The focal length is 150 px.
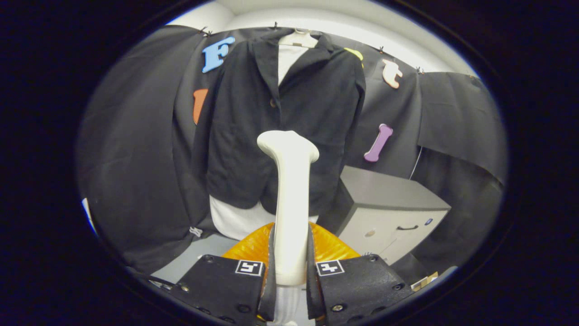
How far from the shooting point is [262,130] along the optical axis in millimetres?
316

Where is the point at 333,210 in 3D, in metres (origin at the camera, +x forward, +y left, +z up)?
(0.383, -0.113, -0.146)

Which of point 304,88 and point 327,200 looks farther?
point 327,200

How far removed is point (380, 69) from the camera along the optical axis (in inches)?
24.45

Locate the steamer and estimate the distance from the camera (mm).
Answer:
(290, 213), 114 mm

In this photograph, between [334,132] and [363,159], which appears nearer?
[334,132]

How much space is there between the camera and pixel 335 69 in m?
0.288

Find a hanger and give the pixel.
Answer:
(298, 38)

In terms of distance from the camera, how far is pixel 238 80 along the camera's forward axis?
283 mm

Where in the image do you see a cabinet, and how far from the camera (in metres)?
(388,208), 0.286 metres

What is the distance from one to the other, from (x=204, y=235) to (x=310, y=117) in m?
1.477

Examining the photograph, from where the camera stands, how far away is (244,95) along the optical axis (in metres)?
0.296

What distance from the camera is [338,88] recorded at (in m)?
0.300

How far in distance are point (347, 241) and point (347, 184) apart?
0.190 m

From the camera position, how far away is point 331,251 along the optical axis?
0.272 feet

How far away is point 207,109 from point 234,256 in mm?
393

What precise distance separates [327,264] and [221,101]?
39.2 centimetres

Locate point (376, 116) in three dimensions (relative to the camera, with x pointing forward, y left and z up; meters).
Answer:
(0.763, -0.519, 0.351)

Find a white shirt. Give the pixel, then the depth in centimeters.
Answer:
[235, 222], 37.0 centimeters

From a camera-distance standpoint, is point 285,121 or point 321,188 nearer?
point 285,121

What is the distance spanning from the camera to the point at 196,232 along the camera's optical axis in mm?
1008

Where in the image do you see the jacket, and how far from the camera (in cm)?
(280, 117), 30.9 cm
